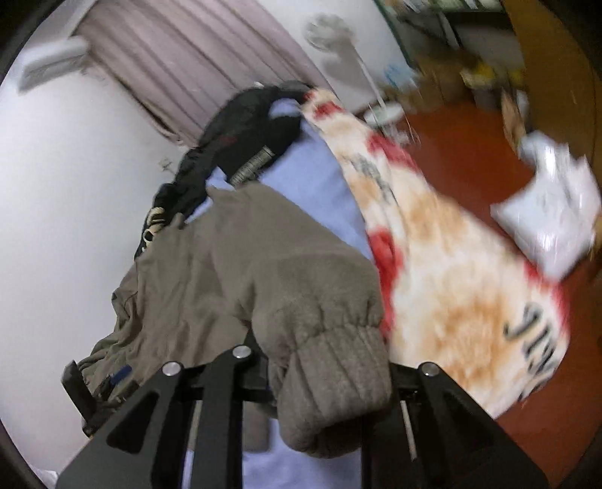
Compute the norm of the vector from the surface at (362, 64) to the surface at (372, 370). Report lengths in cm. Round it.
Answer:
173 centimeters.
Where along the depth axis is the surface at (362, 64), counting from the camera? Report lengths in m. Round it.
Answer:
1.15 meters.
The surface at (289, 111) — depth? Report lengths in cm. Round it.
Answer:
102 centimeters.
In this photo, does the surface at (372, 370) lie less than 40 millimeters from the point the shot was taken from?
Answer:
No.
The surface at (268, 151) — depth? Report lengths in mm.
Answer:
613 millimeters.
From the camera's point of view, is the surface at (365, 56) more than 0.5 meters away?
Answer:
Yes.
